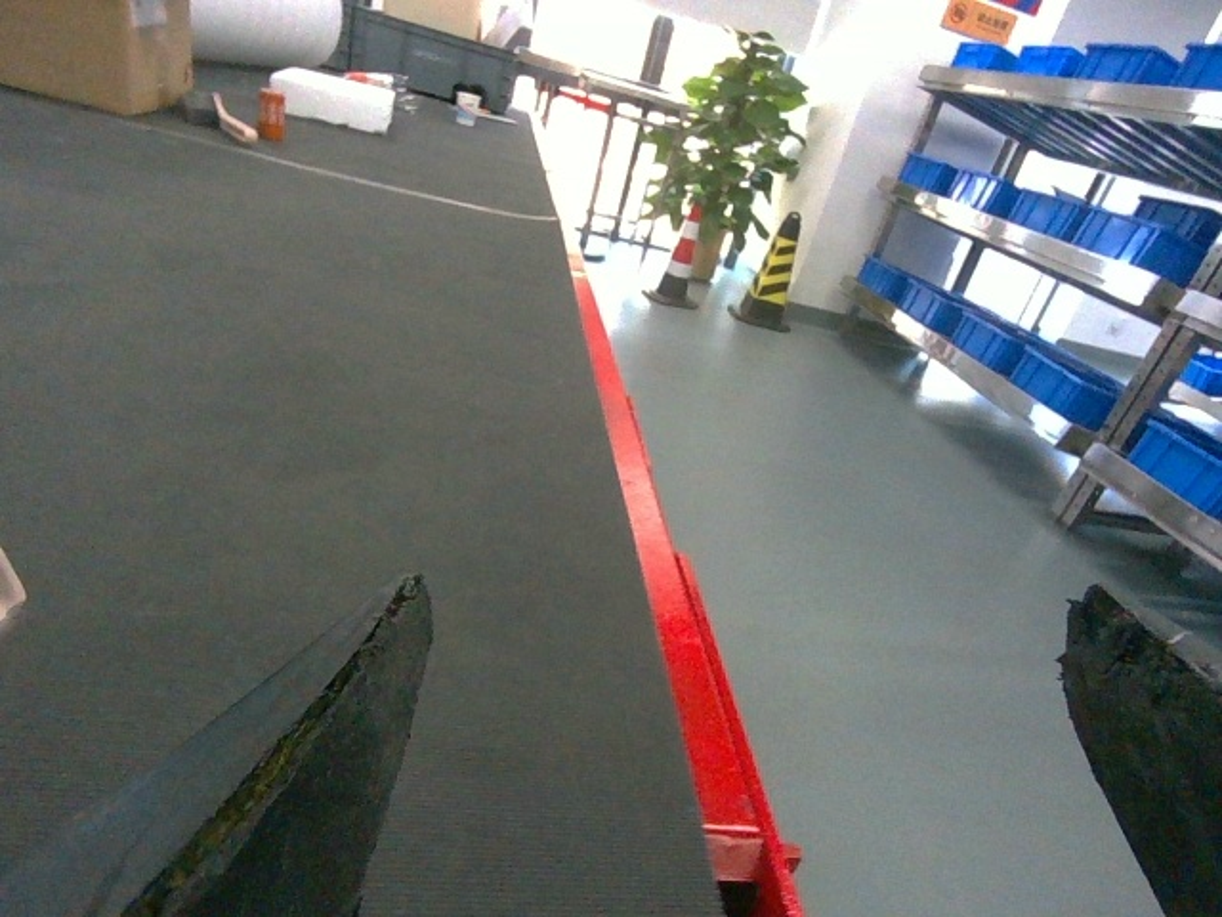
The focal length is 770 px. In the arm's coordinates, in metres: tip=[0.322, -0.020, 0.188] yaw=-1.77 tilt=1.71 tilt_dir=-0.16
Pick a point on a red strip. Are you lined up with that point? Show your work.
Red strip: at (659, 554)
Going straight down, the gripper lands: below the image
Error right in the image: about 0.059 m
Error up in the image: about 0.396 m
Image right, in the arm's axes = (cos(yaw), sin(yaw)) = (cos(-1.77), sin(-1.77)) = (-0.198, -0.980)
Image up, in the arm's axes = (-sin(yaw), cos(yaw)) = (0.980, -0.198)
Move = error right * image right + error up * image up = 0.059 * (-0.198, -0.980) + 0.396 * (0.980, -0.198) = (0.376, -0.136) m
New position = tip + move = (0.322, -0.020) + (0.376, -0.136) = (0.698, -0.156) m
Distance to move = sqrt(0.376^2 + (-0.136)^2) = 0.400 m
Lined up (within 0.02 m)? 0.400 >= 0.02, so no
